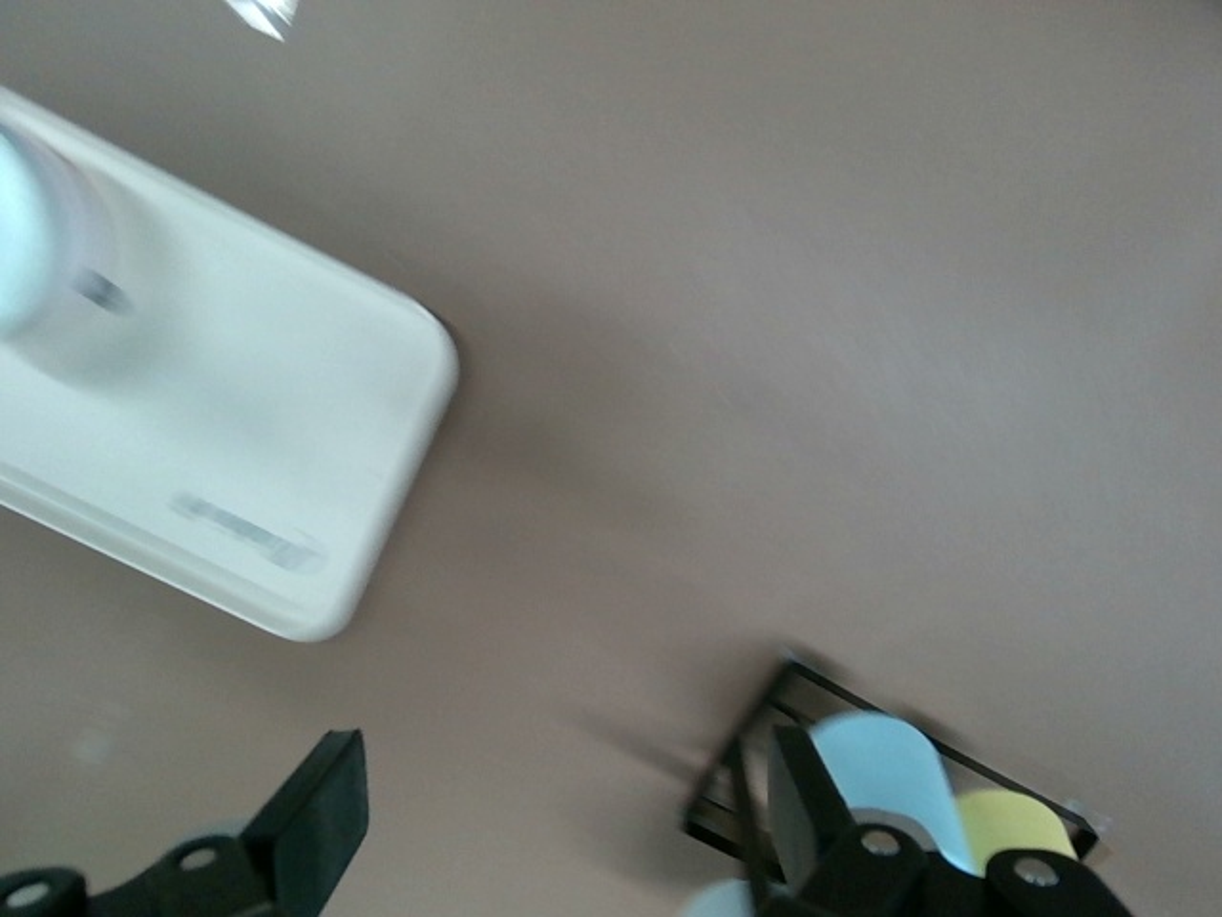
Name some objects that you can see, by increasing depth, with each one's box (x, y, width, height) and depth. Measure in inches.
1. light blue cup: [810, 711, 168, 164]; 13.9 in
2. white plastic tray: [0, 90, 458, 550]; 16.8 in

